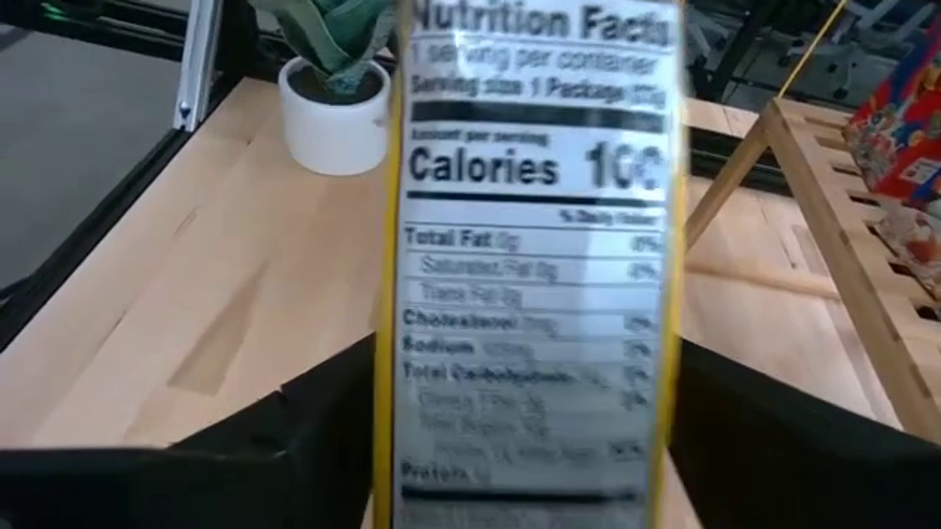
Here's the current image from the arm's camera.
- the half-hidden white pot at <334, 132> side relative to gripper (left/right): Left.
- the box at <893, 127> lateral side vs the fingertips: Right.
- depth reading for the half-hidden white pot: 16 inches.
- Own-frame vertical TCP shift toward the half-hidden white pot: Up.
